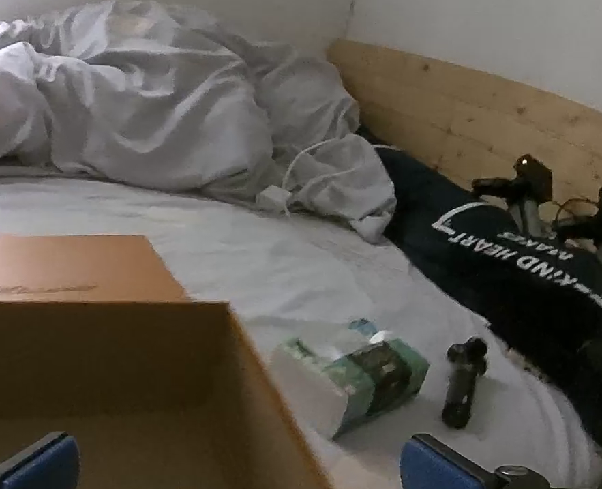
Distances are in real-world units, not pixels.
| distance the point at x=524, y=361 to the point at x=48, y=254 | 61 cm |
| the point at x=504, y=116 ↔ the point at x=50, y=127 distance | 96 cm |
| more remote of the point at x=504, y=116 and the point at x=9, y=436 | The point at x=504, y=116 |
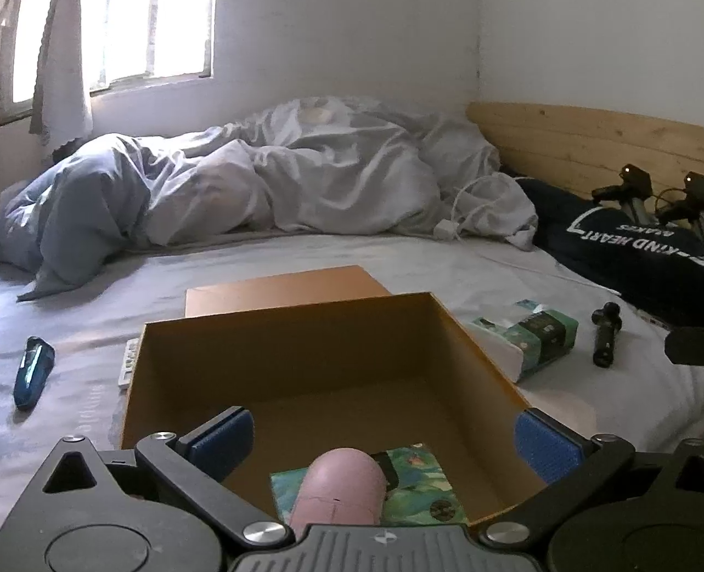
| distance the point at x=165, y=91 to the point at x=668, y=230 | 151 cm |
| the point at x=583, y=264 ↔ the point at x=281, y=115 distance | 98 cm |
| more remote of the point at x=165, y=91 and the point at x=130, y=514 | The point at x=165, y=91 |
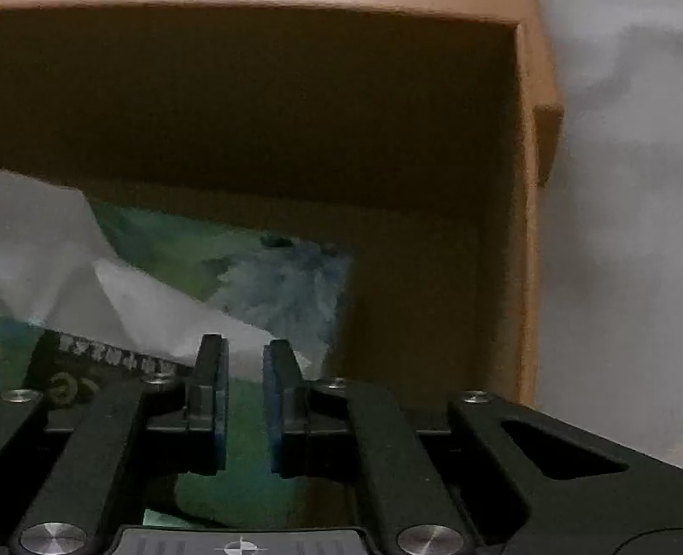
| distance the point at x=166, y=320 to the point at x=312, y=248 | 5 cm |
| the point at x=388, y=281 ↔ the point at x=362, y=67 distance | 9 cm |
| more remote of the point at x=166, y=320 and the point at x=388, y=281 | The point at x=388, y=281 |
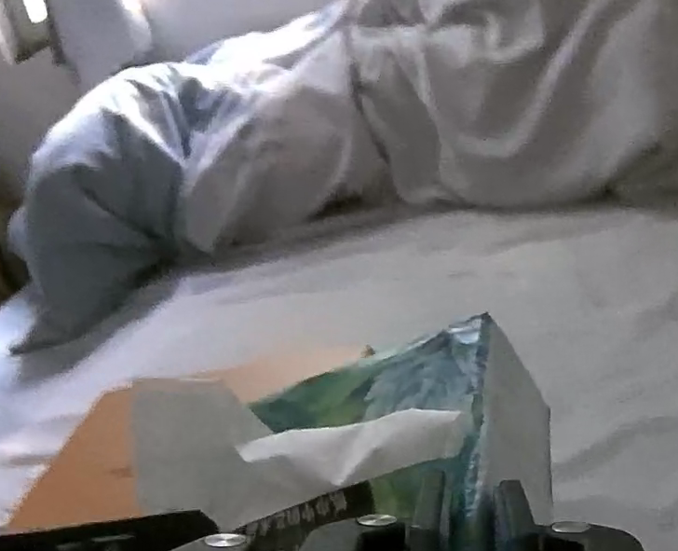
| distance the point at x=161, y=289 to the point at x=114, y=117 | 26 cm |
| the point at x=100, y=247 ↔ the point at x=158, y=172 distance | 14 cm |
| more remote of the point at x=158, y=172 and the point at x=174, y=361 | The point at x=158, y=172 |
